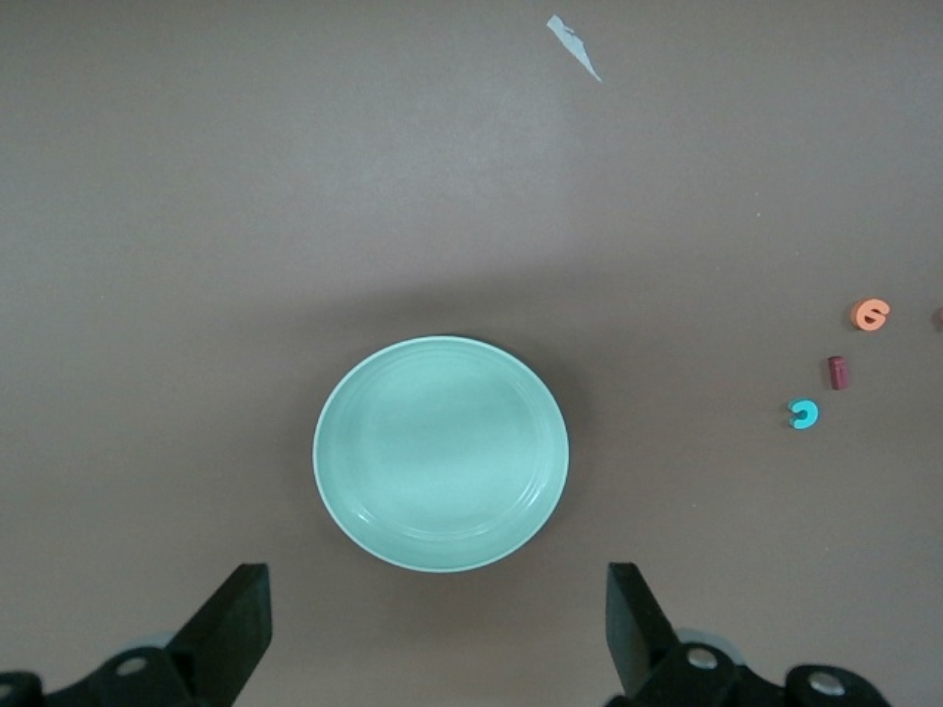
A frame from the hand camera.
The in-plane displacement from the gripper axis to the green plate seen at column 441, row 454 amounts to 2 centimeters to the left and 4 centimeters down.
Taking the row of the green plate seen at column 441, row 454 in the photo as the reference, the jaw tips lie below it.
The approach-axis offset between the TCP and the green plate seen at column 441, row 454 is 30 centimeters.
